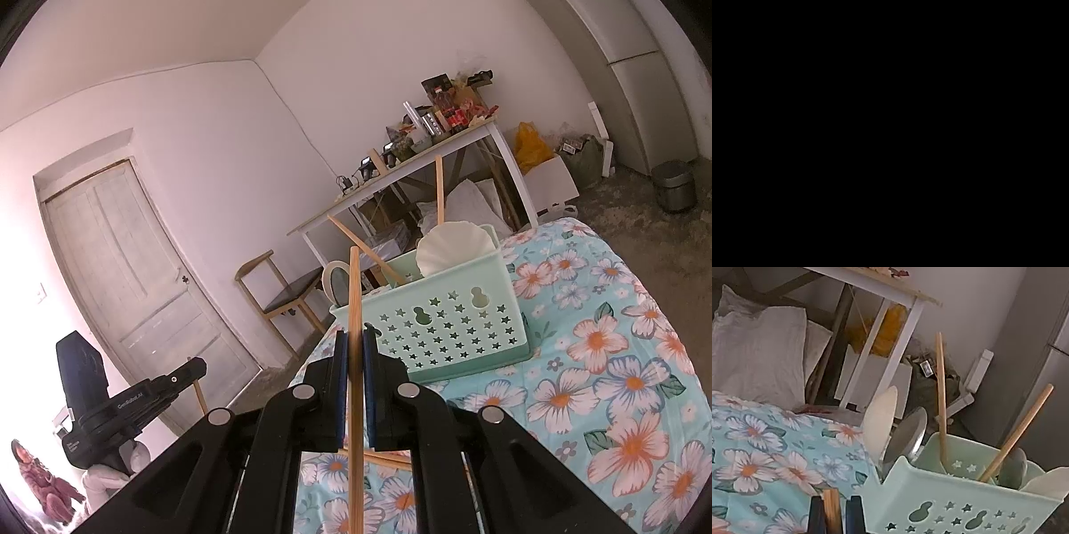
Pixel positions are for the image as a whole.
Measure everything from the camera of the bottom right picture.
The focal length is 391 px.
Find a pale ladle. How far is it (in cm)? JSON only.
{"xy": [878, 415], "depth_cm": 29.8}
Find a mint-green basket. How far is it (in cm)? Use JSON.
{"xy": [954, 517], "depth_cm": 30.4}
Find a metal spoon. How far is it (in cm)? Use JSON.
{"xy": [913, 432], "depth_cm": 28.8}
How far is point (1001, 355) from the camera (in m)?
2.265
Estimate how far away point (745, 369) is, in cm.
157.0
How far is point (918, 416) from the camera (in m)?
0.292
